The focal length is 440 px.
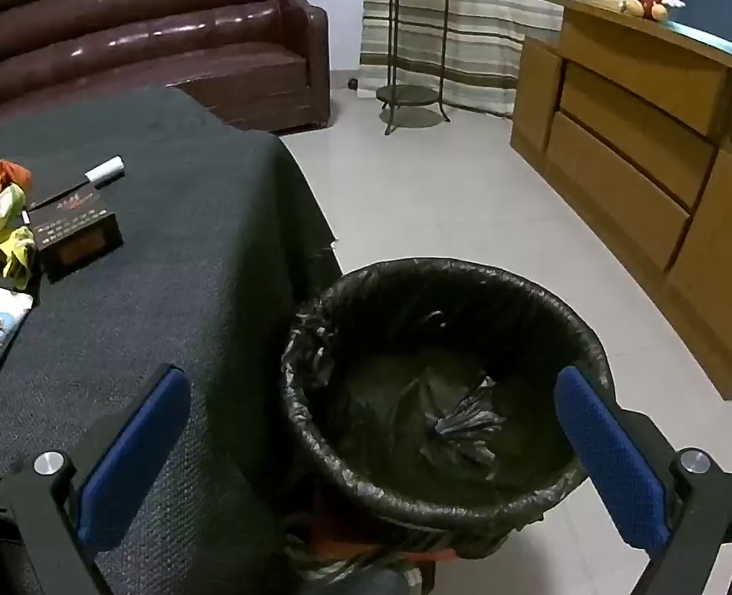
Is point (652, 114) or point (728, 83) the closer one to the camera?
point (728, 83)

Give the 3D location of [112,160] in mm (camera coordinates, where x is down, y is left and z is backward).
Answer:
(-101, 198, -292)

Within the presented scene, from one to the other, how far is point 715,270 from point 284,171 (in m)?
0.912

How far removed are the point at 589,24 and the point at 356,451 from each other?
3.969 feet

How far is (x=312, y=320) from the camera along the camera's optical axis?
1.075 ft

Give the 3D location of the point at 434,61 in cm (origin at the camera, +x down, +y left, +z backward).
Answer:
(-106.3, -30.9, -179.2)

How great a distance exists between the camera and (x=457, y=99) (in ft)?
6.187

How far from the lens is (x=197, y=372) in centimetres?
17.1

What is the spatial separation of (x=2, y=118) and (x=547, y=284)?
2.097m

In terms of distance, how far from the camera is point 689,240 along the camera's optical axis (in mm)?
808

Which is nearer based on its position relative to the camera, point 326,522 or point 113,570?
point 113,570

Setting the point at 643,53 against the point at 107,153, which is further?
the point at 643,53

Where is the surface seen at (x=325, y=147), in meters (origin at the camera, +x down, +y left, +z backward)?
(-0.582, 0.161, -1.654)

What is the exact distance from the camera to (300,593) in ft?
0.775

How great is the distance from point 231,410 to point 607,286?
43.72 inches

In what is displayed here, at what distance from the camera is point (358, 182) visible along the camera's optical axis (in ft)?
4.777

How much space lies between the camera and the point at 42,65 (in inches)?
55.27

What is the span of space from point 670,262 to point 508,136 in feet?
3.475

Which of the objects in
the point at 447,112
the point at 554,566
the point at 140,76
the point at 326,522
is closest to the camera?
the point at 326,522

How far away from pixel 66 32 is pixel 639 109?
2286mm

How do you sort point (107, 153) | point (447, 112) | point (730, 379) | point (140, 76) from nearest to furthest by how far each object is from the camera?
1. point (107, 153)
2. point (730, 379)
3. point (140, 76)
4. point (447, 112)

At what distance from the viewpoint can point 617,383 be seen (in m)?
0.824

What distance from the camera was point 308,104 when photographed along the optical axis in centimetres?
168.8
